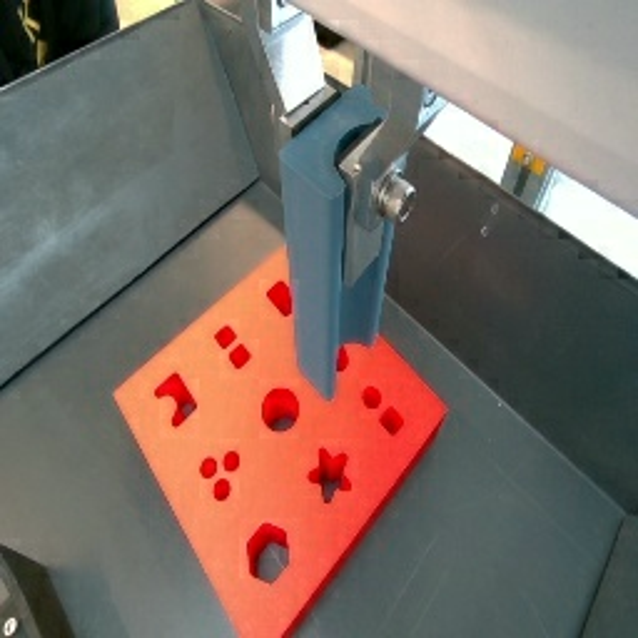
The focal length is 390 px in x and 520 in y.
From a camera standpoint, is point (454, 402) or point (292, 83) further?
point (454, 402)

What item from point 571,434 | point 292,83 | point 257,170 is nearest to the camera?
point 292,83

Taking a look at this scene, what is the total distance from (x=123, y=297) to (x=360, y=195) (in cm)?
44.7

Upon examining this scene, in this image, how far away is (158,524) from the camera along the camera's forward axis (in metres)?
0.37

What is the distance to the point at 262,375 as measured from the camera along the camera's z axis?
38.2 cm

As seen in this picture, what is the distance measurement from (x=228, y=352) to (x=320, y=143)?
291mm

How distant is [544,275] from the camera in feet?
1.11

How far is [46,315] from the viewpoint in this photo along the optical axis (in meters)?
0.45

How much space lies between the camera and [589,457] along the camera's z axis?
0.37 metres

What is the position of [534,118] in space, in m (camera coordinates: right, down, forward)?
(0.037, -0.025, 0.063)

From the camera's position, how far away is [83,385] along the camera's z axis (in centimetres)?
43.3

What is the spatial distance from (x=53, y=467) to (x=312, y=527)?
273mm

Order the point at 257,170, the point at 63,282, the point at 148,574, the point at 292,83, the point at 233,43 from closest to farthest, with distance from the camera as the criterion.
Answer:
the point at 292,83
the point at 148,574
the point at 63,282
the point at 233,43
the point at 257,170

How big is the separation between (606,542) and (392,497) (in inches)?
7.77

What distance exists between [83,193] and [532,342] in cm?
51.9

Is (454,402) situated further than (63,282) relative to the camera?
No

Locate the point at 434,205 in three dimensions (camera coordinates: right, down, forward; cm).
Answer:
(12.4, -8.6, 39.1)

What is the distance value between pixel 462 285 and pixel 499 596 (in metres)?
0.22

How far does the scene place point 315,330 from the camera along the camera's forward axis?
164mm

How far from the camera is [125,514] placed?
370mm

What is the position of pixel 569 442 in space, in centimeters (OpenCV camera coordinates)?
(25.6, 9.2, 38.2)

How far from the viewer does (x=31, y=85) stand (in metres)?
0.45

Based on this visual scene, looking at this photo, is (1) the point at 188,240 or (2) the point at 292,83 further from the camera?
(1) the point at 188,240
